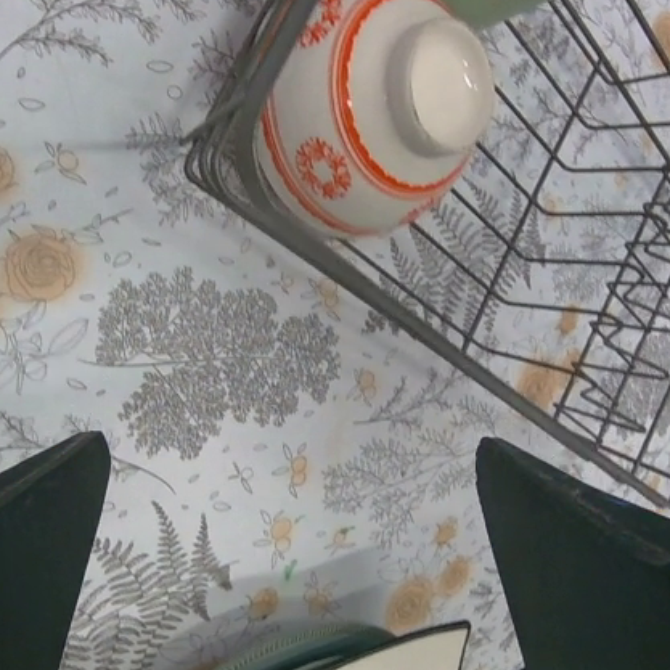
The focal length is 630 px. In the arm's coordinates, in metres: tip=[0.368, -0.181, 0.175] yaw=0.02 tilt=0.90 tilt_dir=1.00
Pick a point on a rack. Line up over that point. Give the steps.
Rack: pixel (431, 291)
Going straight down, the gripper lands at: (94, 365)
Gap right in the image ≈ 0.196 m
Gap up in the image ≈ 0.027 m
Image right, in the arm's axes = (cos(yaw), sin(yaw)) = (cos(0.02), sin(0.02)) = (1.000, 0.020)
Image up, in the arm's axes = (-sin(yaw), cos(yaw)) = (-0.020, 1.000)
Move = gap right × image right + gap up × image up = 0.196 × (1.000, 0.020) + 0.027 × (-0.020, 1.000) = (0.195, 0.031) m
New position = tip + move = (0.368, -0.181) + (0.195, 0.031) = (0.563, -0.150) m
Length of the move = √(0.195² + 0.031²) = 0.197 m
Lined up already (within 0.02 m)? 0.197 ≥ 0.02, so no
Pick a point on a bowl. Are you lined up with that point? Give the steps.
Bowl: pixel (378, 110)
Going straight down, the gripper lands at: (94, 365)
Gap right in the image ≈ 0.086 m
Gap up in the image ≈ 0.100 m
Image right, in the arm's axes = (cos(yaw), sin(yaw)) = (cos(0.02), sin(0.02)) = (1.000, 0.020)
Image up, in the arm's axes = (-sin(yaw), cos(yaw)) = (-0.020, 1.000)
Move = gap right × image right + gap up × image up = 0.086 × (1.000, 0.020) + 0.100 × (-0.020, 1.000) = (0.084, 0.102) m
New position = tip + move = (0.368, -0.181) + (0.084, 0.102) = (0.452, -0.079) m
Length of the move = √(0.084² + 0.102²) = 0.132 m
Lined up (within 0.02 m)? 0.132 ≥ 0.02, so no
